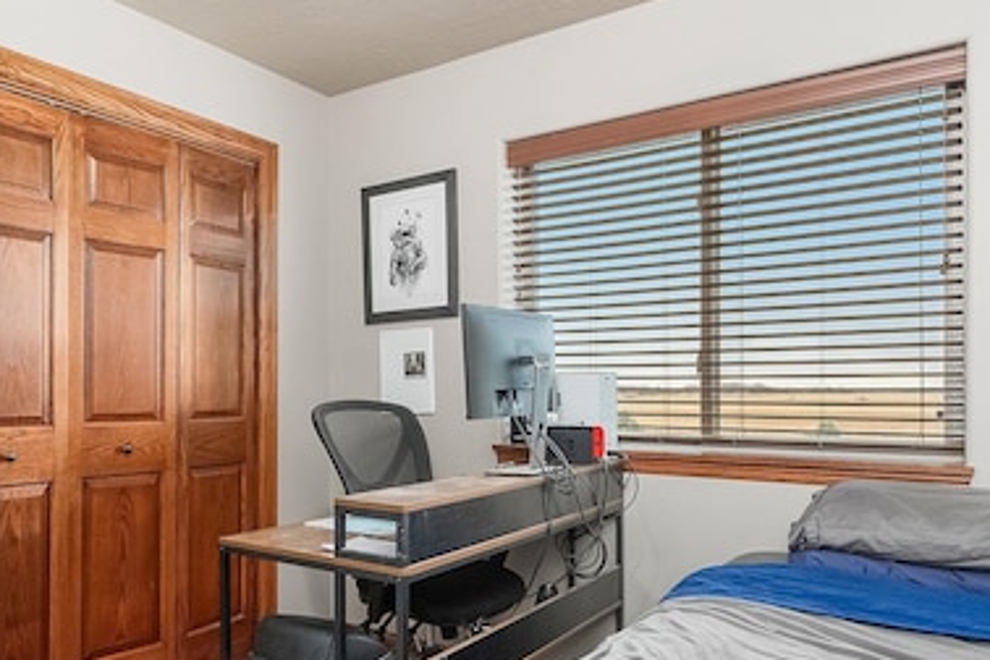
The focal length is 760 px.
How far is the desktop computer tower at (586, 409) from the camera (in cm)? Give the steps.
Edge pixels: (610, 371), (611, 451)
Physical span ≈ 29.3 cm
Apparent span = √((611 - 610)² + (451 - 371)²) = 80 px
Distance from the camera = focal length · physical span / apparent span = 760 · 29.3 / 80 = 278.4 cm
